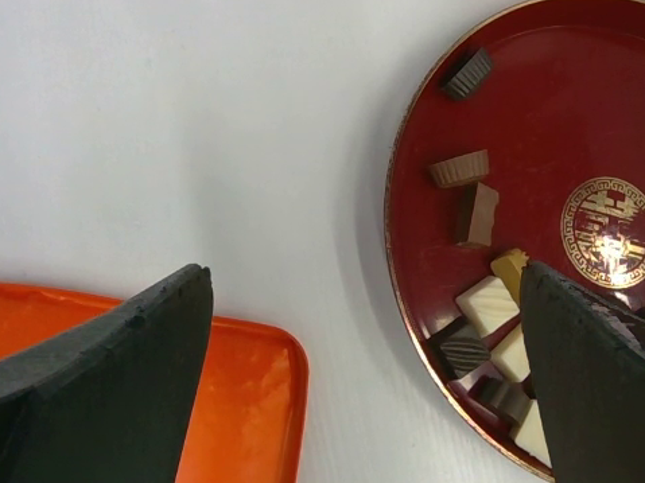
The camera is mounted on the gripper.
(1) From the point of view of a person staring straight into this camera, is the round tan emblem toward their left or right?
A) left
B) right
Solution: A
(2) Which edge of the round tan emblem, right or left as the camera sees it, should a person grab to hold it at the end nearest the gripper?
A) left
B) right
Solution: A
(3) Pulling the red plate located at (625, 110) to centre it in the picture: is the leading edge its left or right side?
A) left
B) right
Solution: A
